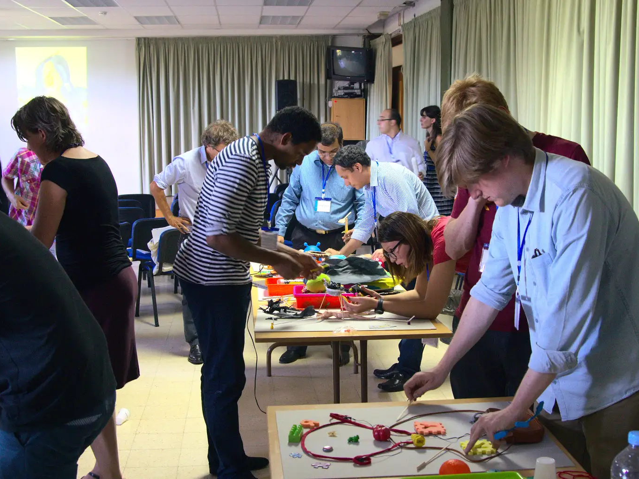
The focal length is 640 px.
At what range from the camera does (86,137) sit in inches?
394

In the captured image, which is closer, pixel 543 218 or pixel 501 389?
pixel 543 218

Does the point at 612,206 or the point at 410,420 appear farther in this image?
the point at 410,420

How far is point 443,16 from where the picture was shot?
672cm

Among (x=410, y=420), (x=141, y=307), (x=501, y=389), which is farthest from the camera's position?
(x=141, y=307)

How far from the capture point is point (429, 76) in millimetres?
7309

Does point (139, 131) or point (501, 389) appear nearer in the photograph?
point (501, 389)

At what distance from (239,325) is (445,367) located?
0.97 meters

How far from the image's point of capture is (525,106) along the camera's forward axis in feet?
16.3

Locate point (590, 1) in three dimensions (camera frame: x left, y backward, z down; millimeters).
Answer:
(-1637, -3888, -1440)

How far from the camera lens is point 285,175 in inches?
392

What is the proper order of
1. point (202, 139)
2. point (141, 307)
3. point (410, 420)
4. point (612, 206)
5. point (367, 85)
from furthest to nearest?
point (367, 85), point (141, 307), point (202, 139), point (410, 420), point (612, 206)

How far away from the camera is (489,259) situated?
1.60 m

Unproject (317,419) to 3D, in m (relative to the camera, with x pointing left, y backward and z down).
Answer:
(0.01, -1.56, 0.44)

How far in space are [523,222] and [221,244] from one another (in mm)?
1124

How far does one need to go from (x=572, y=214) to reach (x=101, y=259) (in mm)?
1673

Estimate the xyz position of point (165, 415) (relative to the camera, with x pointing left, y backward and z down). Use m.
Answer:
(0.82, -3.41, 0.94)

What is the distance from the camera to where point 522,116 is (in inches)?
198

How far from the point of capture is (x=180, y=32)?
9.67 metres

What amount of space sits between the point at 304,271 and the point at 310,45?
26.3 feet

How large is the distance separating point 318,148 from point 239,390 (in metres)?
2.58

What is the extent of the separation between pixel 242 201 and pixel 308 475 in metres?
1.11

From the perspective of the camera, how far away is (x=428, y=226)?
9.77 ft
